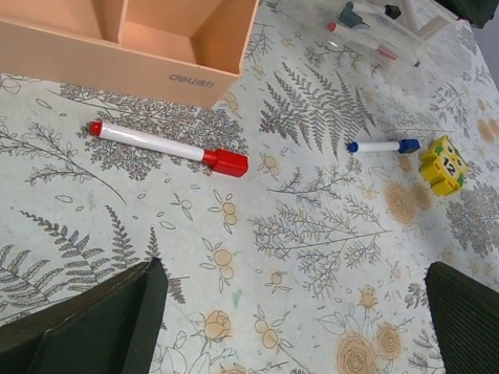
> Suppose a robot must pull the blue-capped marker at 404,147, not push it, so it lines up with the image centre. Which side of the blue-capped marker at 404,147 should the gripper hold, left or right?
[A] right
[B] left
B
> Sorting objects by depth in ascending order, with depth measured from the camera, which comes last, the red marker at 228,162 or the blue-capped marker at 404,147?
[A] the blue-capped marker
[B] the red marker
A
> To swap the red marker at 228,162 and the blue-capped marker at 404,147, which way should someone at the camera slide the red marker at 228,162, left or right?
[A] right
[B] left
A
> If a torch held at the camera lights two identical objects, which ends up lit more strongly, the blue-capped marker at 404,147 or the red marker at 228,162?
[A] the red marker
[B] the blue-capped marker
A
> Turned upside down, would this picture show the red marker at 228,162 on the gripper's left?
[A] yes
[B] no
B
